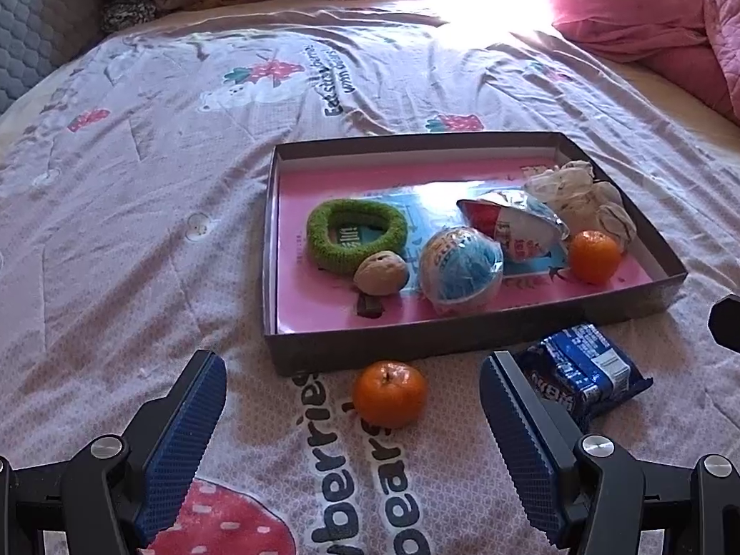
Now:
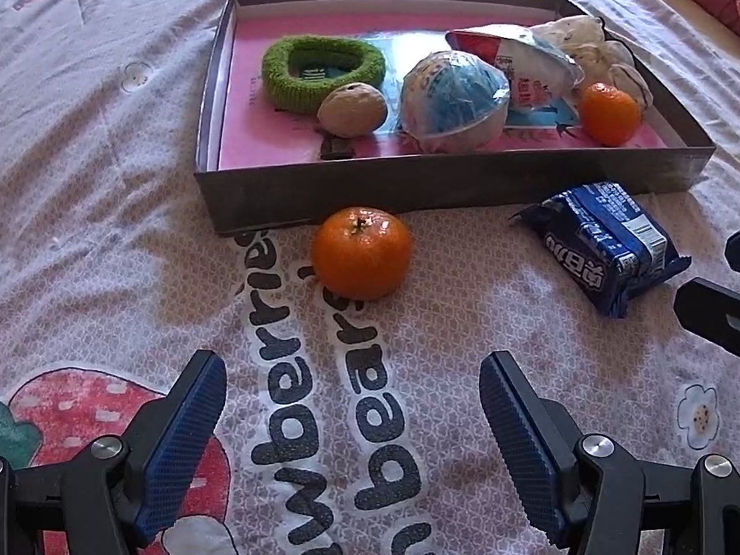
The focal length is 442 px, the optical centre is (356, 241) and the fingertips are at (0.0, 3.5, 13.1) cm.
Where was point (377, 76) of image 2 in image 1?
[401, 240]
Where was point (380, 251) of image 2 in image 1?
[403, 394]
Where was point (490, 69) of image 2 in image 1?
[488, 244]
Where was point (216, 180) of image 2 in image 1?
[278, 339]
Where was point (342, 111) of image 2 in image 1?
[373, 279]
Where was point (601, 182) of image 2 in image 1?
[578, 325]
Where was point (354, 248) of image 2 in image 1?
[384, 393]
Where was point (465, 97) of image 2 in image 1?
[467, 275]
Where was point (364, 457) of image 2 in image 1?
[391, 537]
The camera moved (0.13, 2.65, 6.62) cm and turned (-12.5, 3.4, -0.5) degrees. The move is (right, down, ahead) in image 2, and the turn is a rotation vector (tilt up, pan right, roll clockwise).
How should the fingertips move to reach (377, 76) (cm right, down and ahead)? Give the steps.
Same point in image 1: (401, 240)
Lens distortion: too large to triangulate
Depth ≈ 24.6 cm
Right of the camera ≈ 1.2 cm
Down from the camera ≈ -9.6 cm
Offset = (right, down, depth) − fingertips = (1.2, -9.6, 24.6) − (0.0, 3.5, 13.1) = (1.2, -13.1, 11.5) cm
Would the fingertips close on that exact spot? no
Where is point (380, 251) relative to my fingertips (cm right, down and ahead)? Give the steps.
Same point in image 1: (403, 394)
Lens distortion: too large to triangulate
Depth ≈ 16.2 cm
Right of the camera = (x − centre x) × depth / focal length = (380 − 356) × 16.2 / 442 = 0.9 cm
Down from the camera = (y − centre y) × depth / focal length = (251 − 241) × 16.2 / 442 = 0.4 cm
Offset = (right, down, depth) − fingertips = (0.9, 0.4, 16.2) − (0.0, 3.5, 13.1) = (0.9, -3.1, 3.1) cm
Would the fingertips close on that exact spot? no
